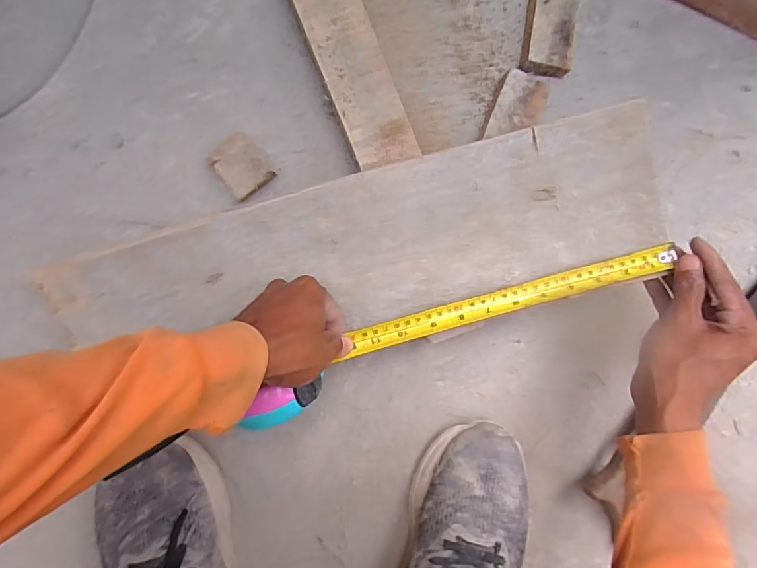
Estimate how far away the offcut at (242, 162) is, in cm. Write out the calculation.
Edge pixels: (222, 140), (259, 189)
Actual size: about 5.9 cm
Size in the image = sqrt((259 - 222)^2 + (189 - 140)^2) = 61 px
Focal length: about 450 px
Depth = focal length * actual size / size in the image = 450 * 5.9 / 61 = 43.5 cm
